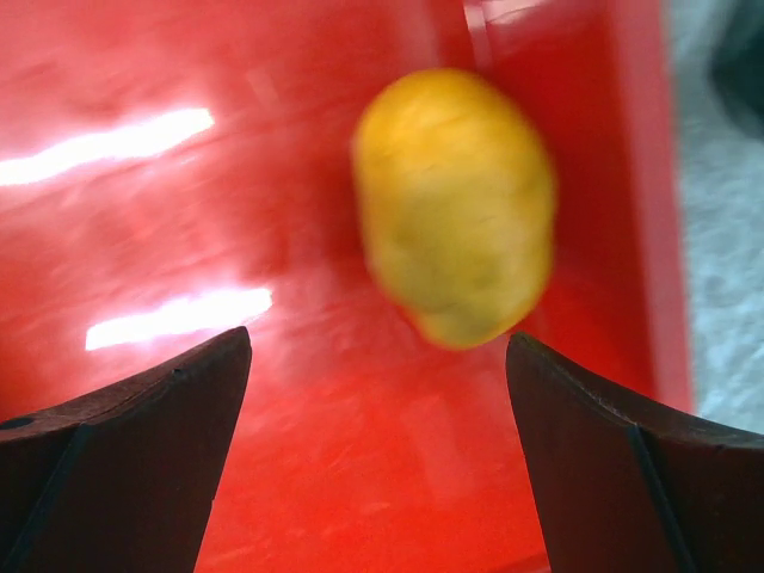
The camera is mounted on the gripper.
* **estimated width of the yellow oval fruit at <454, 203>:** 64 mm.
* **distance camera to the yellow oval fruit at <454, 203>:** 135 mm.
